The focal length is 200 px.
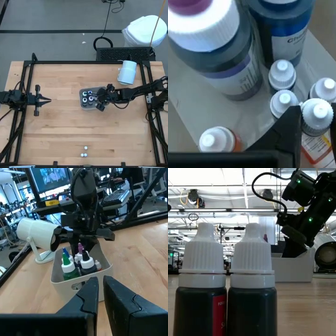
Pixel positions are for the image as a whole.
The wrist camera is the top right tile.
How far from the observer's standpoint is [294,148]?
61mm

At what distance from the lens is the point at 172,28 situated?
2.81 inches

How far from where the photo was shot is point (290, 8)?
0.089m

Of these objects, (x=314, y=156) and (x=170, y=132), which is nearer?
(x=314, y=156)

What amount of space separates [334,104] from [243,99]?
73 millimetres

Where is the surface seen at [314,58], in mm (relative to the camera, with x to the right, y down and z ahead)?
(52, -21, 160)

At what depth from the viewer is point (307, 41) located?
0.165 meters

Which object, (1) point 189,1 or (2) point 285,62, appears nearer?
(1) point 189,1

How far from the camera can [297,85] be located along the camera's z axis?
6.14 inches

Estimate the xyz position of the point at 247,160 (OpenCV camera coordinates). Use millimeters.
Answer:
(-1, 13, 36)

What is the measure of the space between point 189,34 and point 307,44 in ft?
0.383

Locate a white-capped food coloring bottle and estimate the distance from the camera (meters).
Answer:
(317, 115), 0.083 meters

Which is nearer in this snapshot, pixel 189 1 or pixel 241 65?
pixel 189 1

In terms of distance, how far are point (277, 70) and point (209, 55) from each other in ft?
0.155

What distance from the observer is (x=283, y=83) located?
4.82 inches

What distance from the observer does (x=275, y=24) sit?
96 millimetres

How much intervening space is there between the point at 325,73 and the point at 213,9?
112 mm

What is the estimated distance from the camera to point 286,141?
6.5 centimetres
